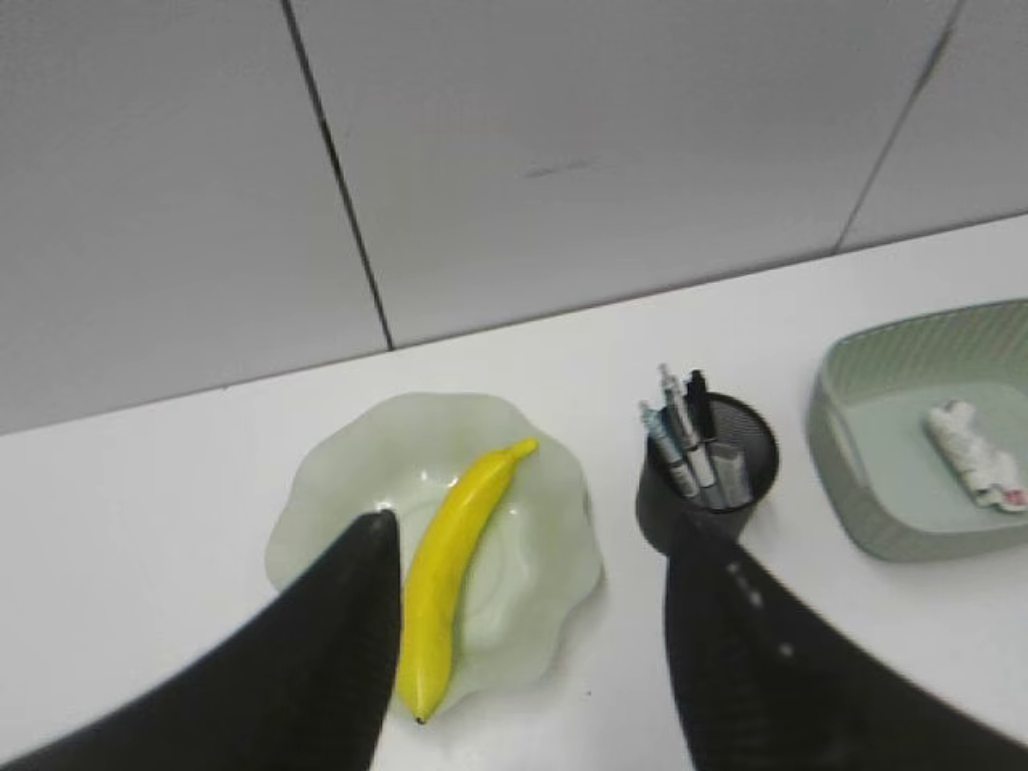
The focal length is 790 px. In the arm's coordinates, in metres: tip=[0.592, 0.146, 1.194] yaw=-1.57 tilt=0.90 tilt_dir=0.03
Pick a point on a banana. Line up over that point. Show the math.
Banana: pixel (458, 564)
Spot straight below the gripper: (542, 769)
Gap right in the picture ≈ -0.054 m
Gap up in the picture ≈ 0.115 m
Picture right, in the arm's axes = (cos(yaw), sin(yaw)) = (cos(-1.57), sin(-1.57)) = (0.001, -1.000)
Picture up, in the arm's axes = (-sin(yaw), cos(yaw)) = (1.000, 0.001)
Move = gap right × picture right + gap up × picture up = -0.054 × (0.001, -1.000) + 0.115 × (1.000, 0.001) = (0.115, 0.054) m
New position = tip + move = (0.592, 0.146) + (0.115, 0.054) = (0.707, 0.200) m
Distance to move = √(0.115² + 0.054²) = 0.127 m
Lined up before the move (within 0.02 m)? 0.127 ≥ 0.02, so no
